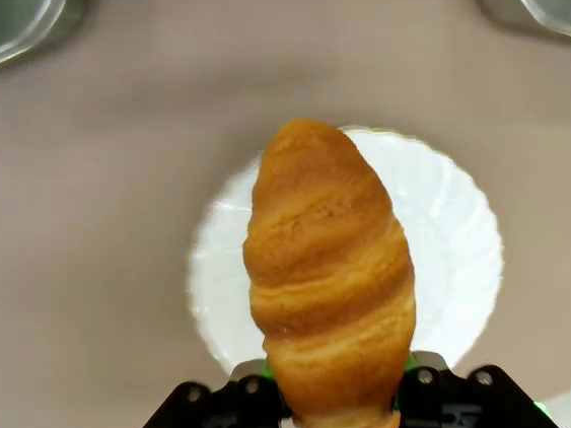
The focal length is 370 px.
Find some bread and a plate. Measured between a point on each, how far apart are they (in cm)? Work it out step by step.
Bread: at (327, 254), depth: about 9.7 cm
Plate: at (448, 221), depth: about 23.7 cm
Difference across the image: about 9.0 cm
Depth difference = 23.7 - 9.7 = 14.0 cm
Straight-line distance = sqrt(difference across the image^2 + depth difference^2) = sqrt(9.0^2 + 14.0^2) = 16.6 cm
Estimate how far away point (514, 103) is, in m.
0.220
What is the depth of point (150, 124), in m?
0.205
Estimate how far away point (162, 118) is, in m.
0.204
